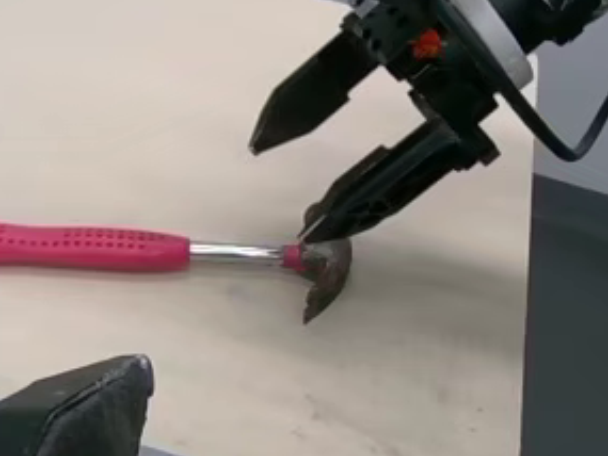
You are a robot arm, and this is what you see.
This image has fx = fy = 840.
(1) What depth does the camera see pixel x=272, y=397 at? No need to be exact.
Solution: 340 mm
(2) Need depth of pixel x=382, y=292 from the camera. No need to be exact.
Solution: 403 mm
(3) Pixel x=18, y=425 is it farther from camera than pixel x=24, y=367? Yes or no?
Solution: No
(4) Tell me the distance from the viewpoint to pixel x=402, y=384. No need to be exact.
Solution: 357 mm
(5) the depth at pixel x=485, y=158? No need to be exact.
Solution: 331 mm
(6) What's the depth of pixel x=169, y=312 in this frame? No need to be exact.
Solution: 371 mm
